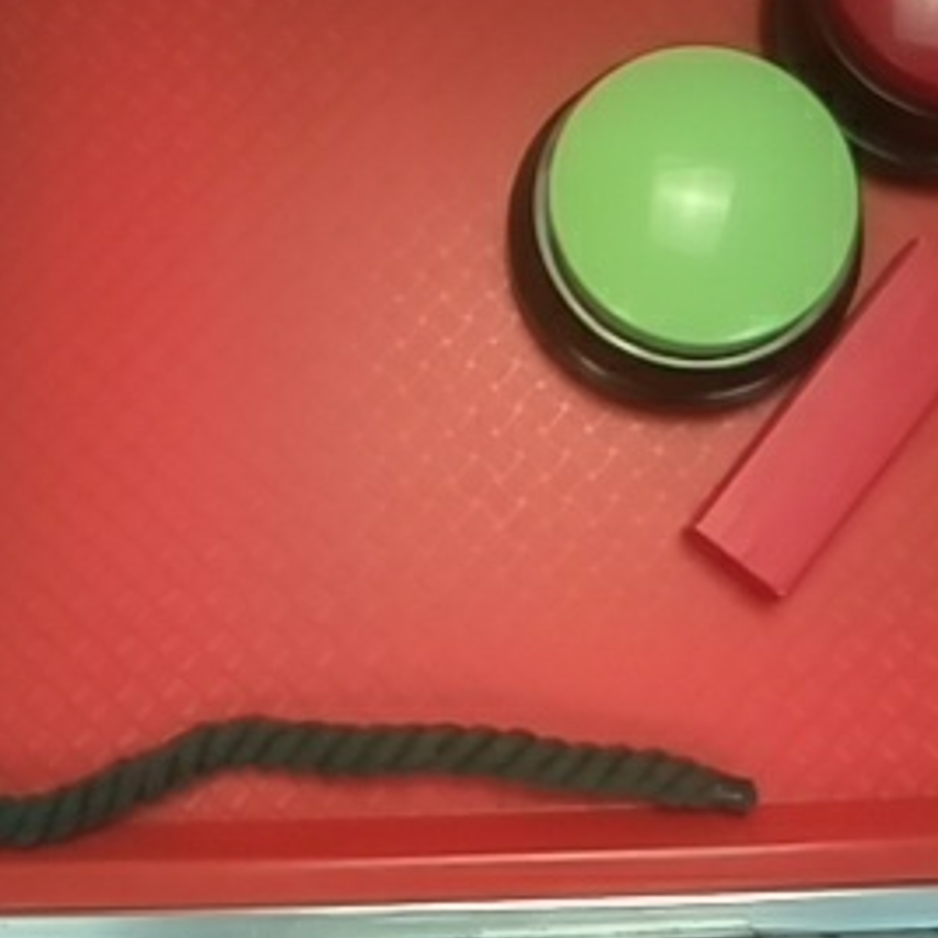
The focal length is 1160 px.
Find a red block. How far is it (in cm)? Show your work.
Position in the image: (848, 418)
Edges: (804, 385), (895, 455)
Size in pixels = sqrt((895 - 804)^2 + (455 - 385)^2) = 115 px
True size ≈ 3.0 cm
Distance from the camera = focal length * true size / size in pixels = 1160 * 3.0 / 115 = 30.3 cm
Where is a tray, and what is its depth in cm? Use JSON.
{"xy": [162, 309], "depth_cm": 30.6}
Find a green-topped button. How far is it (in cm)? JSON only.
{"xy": [694, 204], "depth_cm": 27.2}
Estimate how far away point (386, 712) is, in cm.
30.0
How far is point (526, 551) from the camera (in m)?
0.303
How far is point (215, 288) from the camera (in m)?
0.306
